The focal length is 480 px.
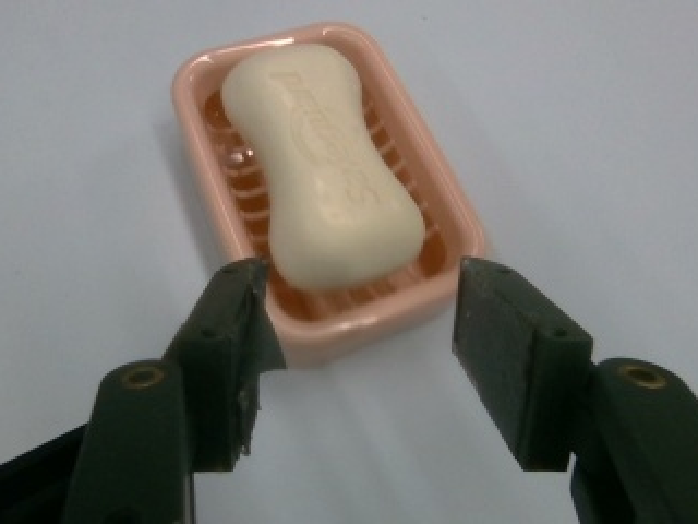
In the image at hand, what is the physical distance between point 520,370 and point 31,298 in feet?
0.548

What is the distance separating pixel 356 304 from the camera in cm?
15.3

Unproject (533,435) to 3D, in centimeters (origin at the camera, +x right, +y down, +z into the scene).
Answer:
(2.9, 2.7, 7.6)

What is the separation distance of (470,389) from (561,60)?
6.81 inches

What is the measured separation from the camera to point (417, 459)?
6.67 inches

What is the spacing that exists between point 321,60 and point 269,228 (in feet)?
0.204

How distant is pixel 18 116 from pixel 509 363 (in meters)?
0.209

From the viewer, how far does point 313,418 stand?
0.549ft

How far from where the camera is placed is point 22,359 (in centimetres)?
15.7

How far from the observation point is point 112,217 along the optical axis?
17.9cm

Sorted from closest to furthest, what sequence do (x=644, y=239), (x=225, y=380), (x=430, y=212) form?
(x=225, y=380) < (x=430, y=212) < (x=644, y=239)

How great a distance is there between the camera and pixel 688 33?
0.264 m

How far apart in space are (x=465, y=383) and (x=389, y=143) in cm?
9.5

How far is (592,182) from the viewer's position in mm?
222

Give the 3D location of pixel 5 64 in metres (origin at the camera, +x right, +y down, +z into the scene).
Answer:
(-0.148, -0.085, 0.193)

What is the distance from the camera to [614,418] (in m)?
0.064

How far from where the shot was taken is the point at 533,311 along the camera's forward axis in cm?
7.9

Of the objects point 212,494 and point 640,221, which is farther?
point 640,221

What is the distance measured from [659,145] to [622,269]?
0.236 ft

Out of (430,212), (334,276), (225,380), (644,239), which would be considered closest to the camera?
(225,380)

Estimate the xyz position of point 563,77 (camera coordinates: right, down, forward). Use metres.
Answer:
(0.106, -0.091, 0.240)

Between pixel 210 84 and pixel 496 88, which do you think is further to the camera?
pixel 496 88
